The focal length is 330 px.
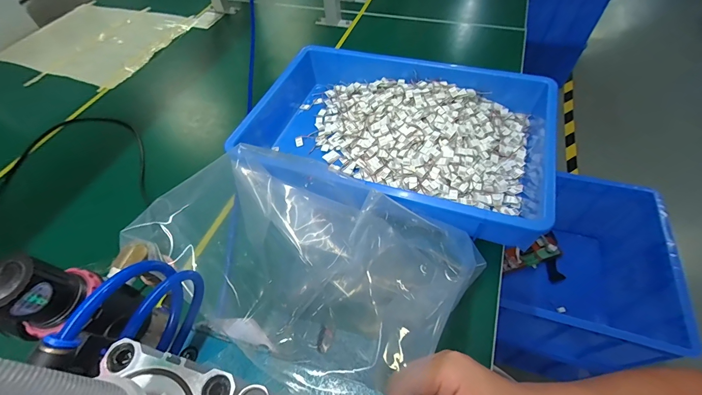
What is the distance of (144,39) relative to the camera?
0.81 metres

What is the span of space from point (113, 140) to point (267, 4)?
0.57m

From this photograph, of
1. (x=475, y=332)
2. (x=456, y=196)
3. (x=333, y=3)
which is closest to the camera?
(x=475, y=332)

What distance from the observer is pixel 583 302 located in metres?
1.03

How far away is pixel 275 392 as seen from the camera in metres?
0.20

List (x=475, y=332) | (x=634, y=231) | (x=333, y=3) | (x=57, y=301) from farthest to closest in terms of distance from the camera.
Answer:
(x=634, y=231) > (x=333, y=3) > (x=475, y=332) > (x=57, y=301)

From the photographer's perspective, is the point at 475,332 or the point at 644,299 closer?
the point at 475,332

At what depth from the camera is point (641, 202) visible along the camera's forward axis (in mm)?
823

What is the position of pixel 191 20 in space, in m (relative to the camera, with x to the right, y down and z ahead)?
(-0.421, -0.467, 0.865)

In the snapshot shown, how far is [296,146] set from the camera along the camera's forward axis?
56.2cm

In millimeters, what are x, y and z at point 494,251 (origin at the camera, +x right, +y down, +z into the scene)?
(188, 71, 431)

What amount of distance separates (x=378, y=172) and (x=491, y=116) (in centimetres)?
21.5

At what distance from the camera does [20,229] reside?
21.21 inches

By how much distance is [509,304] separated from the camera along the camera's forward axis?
0.70 metres

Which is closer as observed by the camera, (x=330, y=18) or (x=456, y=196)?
(x=456, y=196)

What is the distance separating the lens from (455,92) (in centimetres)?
54.1

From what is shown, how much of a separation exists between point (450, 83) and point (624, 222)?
69.4 cm

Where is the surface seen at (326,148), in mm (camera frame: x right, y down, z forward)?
(-41, -81, 546)

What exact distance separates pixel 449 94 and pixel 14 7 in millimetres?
1111

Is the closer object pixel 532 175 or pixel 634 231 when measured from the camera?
pixel 532 175

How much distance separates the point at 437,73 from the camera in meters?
0.55

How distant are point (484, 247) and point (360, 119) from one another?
28.4 centimetres

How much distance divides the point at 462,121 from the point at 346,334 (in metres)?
0.36
